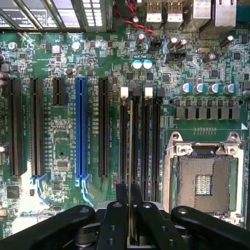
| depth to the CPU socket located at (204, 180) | 19.9 cm |
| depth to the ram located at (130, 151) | 19.1 cm |
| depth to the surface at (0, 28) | 17.4 cm |
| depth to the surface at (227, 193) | 20.1 cm |
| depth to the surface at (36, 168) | 18.0 cm |
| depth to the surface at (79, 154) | 18.0 cm |
